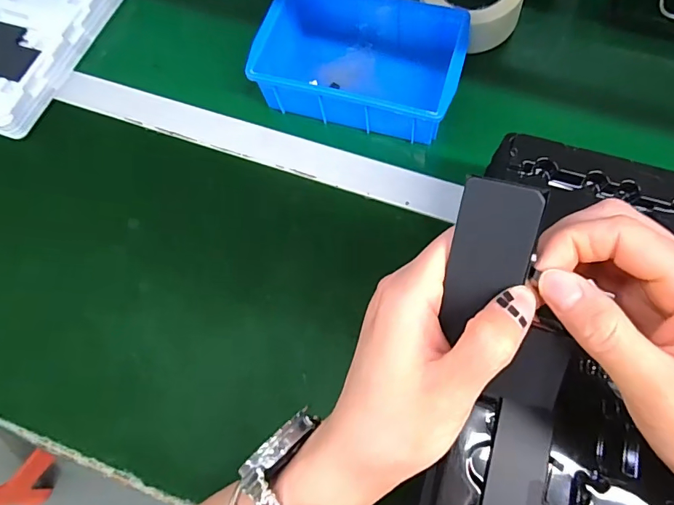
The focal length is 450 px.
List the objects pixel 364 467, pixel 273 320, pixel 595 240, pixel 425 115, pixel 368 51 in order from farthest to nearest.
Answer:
pixel 368 51 → pixel 273 320 → pixel 425 115 → pixel 364 467 → pixel 595 240

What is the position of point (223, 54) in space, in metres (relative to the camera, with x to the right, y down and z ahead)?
(-0.132, -0.237, 0.526)

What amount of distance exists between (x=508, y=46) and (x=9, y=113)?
54.9cm

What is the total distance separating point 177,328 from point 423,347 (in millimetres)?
316

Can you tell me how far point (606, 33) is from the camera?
470 mm

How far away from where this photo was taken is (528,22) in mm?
491

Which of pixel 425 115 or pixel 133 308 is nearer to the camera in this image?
pixel 425 115

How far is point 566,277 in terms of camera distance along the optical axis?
0.563 feet

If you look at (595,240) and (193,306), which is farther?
(193,306)

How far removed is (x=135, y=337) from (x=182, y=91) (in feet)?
0.898

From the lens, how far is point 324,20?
482 millimetres

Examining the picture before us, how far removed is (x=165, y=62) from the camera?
53.3cm

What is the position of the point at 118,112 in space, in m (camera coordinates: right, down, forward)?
(-0.240, -0.158, 0.513)

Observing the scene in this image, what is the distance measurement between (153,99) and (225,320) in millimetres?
271

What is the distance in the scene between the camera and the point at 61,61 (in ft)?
1.697

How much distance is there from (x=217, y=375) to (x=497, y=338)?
318mm

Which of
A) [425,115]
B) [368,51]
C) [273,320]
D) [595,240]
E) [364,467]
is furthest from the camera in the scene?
[368,51]

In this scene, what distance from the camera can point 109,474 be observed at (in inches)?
15.96

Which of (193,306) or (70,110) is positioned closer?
(193,306)

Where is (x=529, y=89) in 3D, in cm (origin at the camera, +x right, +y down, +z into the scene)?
(22.5, -19.1, 48.5)

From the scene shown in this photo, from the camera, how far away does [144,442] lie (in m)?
0.411

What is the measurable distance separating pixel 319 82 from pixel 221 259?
0.215 m

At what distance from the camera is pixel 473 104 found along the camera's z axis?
0.485 metres
